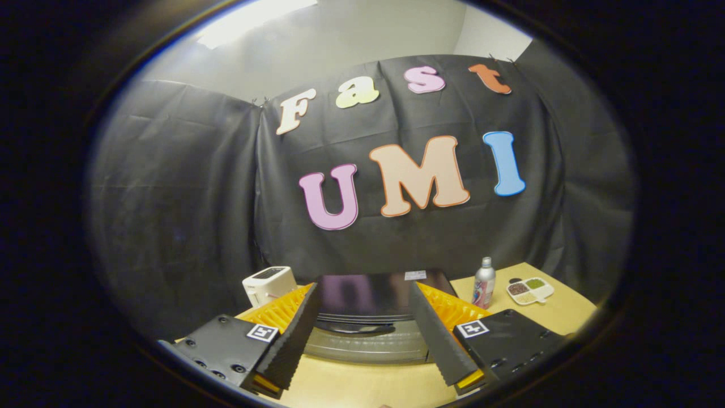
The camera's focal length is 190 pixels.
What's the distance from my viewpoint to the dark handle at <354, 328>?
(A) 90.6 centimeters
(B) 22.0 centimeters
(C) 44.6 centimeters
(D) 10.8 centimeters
(B)
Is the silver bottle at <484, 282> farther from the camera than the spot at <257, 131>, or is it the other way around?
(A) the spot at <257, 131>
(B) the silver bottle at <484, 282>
(A)
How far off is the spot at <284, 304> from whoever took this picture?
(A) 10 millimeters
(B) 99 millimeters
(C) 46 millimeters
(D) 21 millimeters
(B)
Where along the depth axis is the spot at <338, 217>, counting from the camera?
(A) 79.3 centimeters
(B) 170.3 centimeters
(A)
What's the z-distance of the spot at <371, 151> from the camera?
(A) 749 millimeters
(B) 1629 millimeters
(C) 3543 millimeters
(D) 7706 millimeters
(A)
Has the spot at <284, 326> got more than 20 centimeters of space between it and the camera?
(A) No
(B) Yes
(A)
